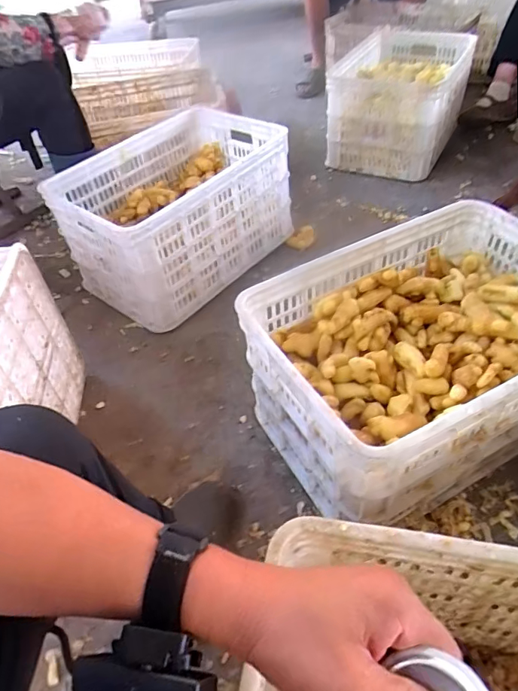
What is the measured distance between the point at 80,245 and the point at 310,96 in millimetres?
1418

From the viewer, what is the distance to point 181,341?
109.7 centimetres

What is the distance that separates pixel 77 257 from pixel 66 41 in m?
0.542

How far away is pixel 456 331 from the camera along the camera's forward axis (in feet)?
2.551

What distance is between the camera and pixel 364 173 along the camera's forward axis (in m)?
1.533

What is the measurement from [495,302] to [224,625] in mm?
739

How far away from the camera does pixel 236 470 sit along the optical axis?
857 mm

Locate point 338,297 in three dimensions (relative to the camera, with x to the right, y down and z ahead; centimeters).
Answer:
(13.7, -8.2, 80.8)

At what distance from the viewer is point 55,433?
1.328 ft

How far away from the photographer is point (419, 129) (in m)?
1.388

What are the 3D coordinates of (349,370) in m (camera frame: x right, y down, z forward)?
(0.142, 0.040, 0.738)

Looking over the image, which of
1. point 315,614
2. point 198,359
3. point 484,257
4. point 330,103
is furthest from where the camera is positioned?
point 330,103

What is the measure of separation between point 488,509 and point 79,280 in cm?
110.5

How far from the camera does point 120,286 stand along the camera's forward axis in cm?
111.8

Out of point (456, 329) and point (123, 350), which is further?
point (123, 350)

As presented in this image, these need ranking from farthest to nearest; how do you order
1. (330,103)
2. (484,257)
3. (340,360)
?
(330,103) > (484,257) > (340,360)

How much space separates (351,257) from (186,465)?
47.5cm

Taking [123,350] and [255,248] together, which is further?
[255,248]

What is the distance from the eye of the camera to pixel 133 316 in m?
1.138

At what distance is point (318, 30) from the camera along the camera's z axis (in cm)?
209.4

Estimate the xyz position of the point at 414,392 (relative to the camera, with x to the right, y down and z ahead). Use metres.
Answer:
(0.241, 0.073, 0.728)

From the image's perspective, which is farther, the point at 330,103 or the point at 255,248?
the point at 330,103

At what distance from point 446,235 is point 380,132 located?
71.8 centimetres
